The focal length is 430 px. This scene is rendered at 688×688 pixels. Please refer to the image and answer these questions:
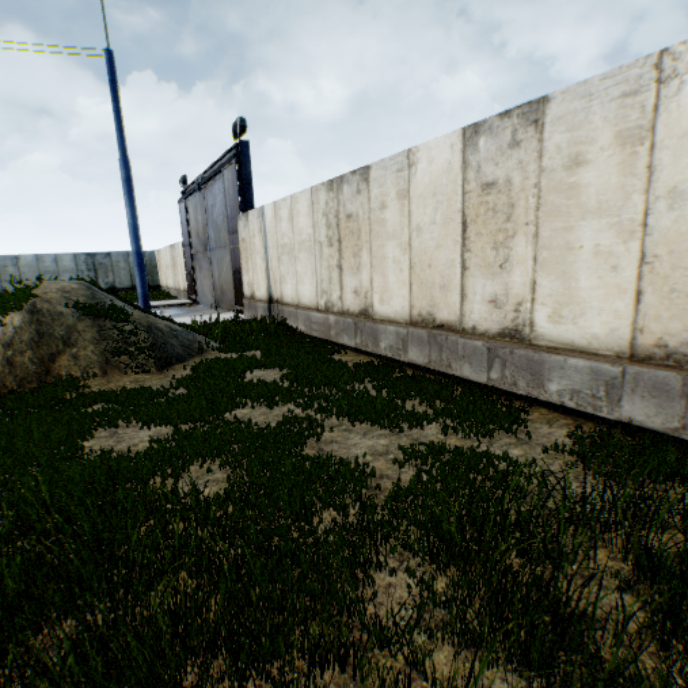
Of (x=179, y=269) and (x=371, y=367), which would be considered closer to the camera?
(x=371, y=367)

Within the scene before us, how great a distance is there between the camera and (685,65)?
13.5 feet

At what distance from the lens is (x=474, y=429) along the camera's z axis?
206 inches

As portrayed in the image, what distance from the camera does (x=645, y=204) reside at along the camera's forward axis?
4495 mm

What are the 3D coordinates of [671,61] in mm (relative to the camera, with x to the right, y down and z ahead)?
(2981, -2573, 4192)

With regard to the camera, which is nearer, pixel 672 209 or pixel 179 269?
pixel 672 209

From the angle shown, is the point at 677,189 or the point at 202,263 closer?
the point at 677,189

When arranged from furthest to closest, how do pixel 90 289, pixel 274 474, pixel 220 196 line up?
pixel 220 196, pixel 90 289, pixel 274 474

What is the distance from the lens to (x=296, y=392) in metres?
6.78

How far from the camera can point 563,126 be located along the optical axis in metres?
5.11

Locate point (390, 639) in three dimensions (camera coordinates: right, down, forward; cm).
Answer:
(25, 159, 228)

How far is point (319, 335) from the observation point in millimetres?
11068

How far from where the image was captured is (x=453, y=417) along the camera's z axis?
18.0 ft

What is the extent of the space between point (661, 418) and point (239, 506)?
168 inches

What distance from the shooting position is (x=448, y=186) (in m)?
6.72

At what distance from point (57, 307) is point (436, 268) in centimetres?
723

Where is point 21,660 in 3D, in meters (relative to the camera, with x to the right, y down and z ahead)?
(-1.77, 1.74, 2.25)

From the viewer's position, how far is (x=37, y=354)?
7.78m

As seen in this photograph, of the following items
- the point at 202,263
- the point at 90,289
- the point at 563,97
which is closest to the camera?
the point at 563,97

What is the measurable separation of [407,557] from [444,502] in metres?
0.72

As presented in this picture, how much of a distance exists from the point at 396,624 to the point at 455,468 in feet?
6.32

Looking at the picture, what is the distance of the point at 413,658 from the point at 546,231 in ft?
16.0

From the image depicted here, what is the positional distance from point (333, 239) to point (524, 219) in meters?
5.02
